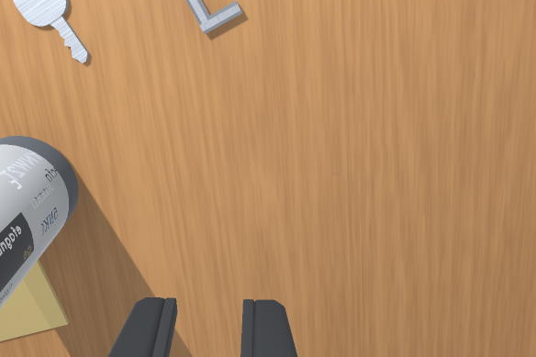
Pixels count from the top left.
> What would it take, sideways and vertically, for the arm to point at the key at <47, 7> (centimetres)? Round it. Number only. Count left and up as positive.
[+10, +2]
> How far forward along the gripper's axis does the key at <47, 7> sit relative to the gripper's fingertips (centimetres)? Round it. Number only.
17
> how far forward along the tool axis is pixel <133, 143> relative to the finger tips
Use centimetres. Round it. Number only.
16
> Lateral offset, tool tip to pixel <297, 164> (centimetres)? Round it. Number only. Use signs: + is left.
-3
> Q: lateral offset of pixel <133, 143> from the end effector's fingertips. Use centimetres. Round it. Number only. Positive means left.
+6
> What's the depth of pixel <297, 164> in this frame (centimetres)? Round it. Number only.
27
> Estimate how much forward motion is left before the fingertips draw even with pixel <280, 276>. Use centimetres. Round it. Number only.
14
